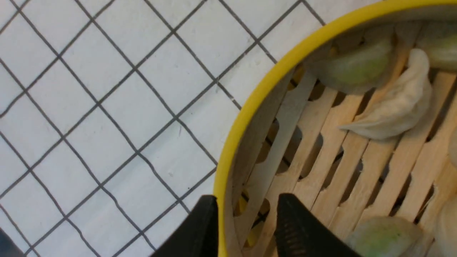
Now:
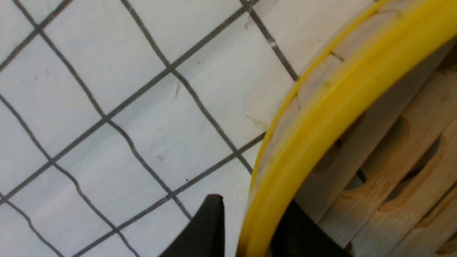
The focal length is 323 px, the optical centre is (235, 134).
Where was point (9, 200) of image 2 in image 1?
[69, 217]
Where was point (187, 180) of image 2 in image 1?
[188, 188]
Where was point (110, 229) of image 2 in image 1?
[137, 232]
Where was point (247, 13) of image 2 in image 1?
[216, 84]
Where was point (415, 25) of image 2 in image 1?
[269, 74]
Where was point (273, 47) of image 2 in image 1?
[232, 100]
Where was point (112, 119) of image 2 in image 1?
[141, 152]
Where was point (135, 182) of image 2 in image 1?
[155, 194]
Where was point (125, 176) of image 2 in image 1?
[148, 190]
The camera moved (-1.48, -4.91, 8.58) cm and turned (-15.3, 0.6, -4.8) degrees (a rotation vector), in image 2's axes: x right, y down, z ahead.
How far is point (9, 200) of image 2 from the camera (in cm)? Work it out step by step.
Match in image 1: (69, 217)
Lens distortion: small
With the camera's turn undone = (69, 217) rotated by (15.3, -0.6, 4.8) degrees = (66, 115)
Disparity in y = 115 − 200 = -85 px
Pixels from centre = 115 − 134 = -19 px
Depth = (focal length × move down − pixels from centre × move ahead) ÷ disparity = (323 × (-4.91) − (-19) × 8.58) ÷ (-85) = (-1585.93 − (-163.02)) ÷ (-85) = -1422.91 ÷ (-85) = 16.7 cm
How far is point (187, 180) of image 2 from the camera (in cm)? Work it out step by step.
Match in image 1: (188, 188)
Lens distortion: small
With the camera's turn undone = (188, 188) rotated by (15.3, -0.6, 4.8) degrees = (184, 97)
Disparity in y = 97 − 180 = -83 px
Pixels from centre = 97 − 134 = -37 px
Depth = (focal length × move down − pixels from centre × move ahead) ÷ disparity = (323 × (-4.91) − (-37) × 8.58) ÷ (-83) = (-1585.93 − (-317.46)) ÷ (-83) = -1268.47 ÷ (-83) = 15.3 cm
